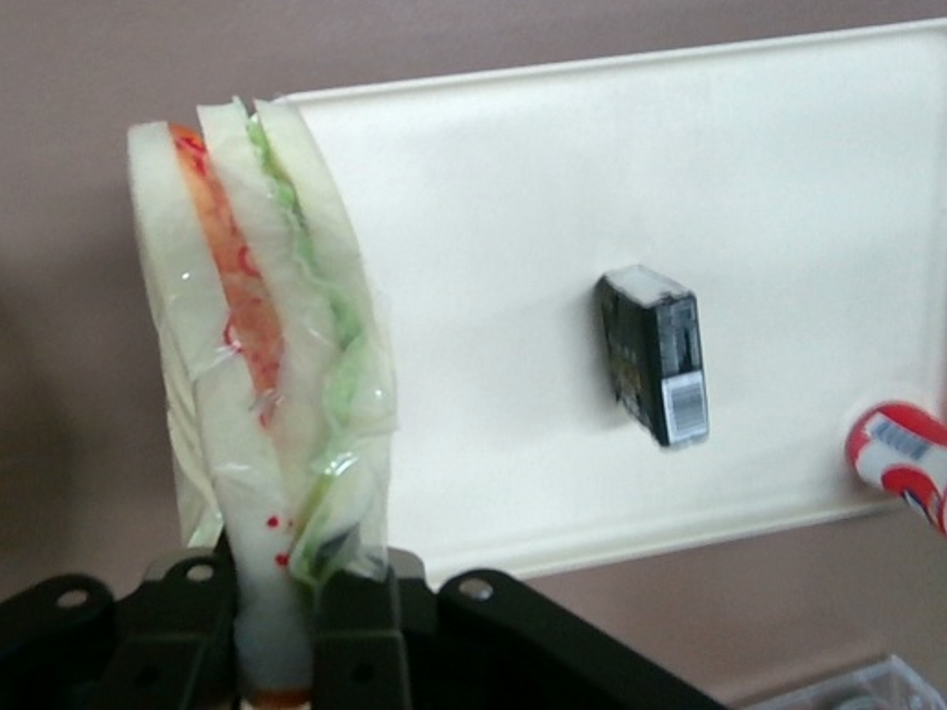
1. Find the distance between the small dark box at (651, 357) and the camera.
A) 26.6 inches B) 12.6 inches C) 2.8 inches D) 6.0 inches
B
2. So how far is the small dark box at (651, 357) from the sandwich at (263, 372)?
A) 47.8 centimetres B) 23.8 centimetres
B
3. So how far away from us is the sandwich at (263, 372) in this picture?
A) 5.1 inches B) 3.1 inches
A
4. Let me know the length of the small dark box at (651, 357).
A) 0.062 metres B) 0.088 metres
B
